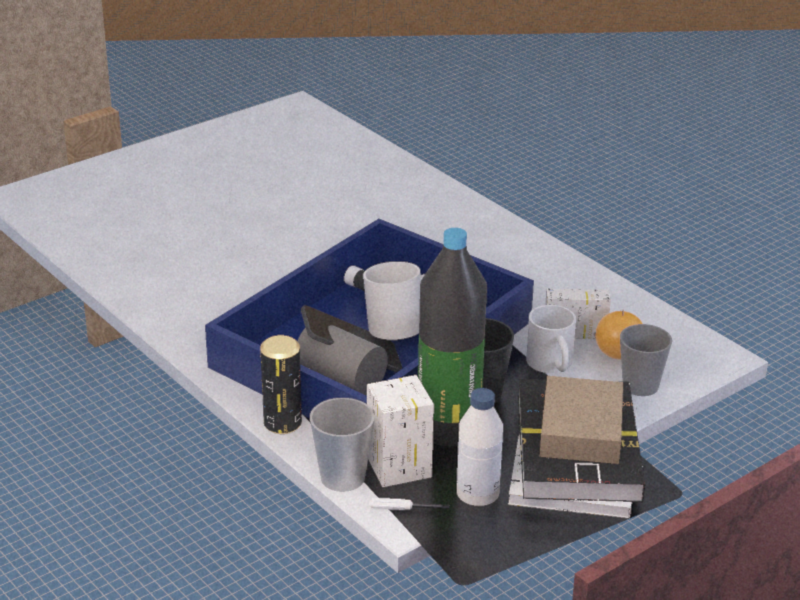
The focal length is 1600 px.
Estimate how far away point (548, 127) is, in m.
5.119
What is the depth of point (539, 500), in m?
2.076
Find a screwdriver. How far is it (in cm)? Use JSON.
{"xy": [401, 504], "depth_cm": 206.6}
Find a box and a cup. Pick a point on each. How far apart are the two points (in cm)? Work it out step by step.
Box: at (582, 419), depth: about 210.0 cm
Cup: at (644, 357), depth: about 224.4 cm
Difference across the image: about 12.8 cm
Depth difference = 224.4 - 210.0 = 14.4 cm
Total distance = sqrt(difference across the image^2 + depth difference^2) = sqrt(12.8^2 + 14.4^2) = 19.3 cm
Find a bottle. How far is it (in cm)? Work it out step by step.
Pixel: (480, 450)
Edge pixels: (459, 446), (501, 447)
Size in pixels = sqrt((501 - 459)^2 + (447 - 446)^2) = 42 px
Physical size: about 5.4 cm
Distance = focal length * physical size / size in pixels = 1600 * 5.4 / 42 = 205.7 cm
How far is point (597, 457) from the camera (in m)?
2.081
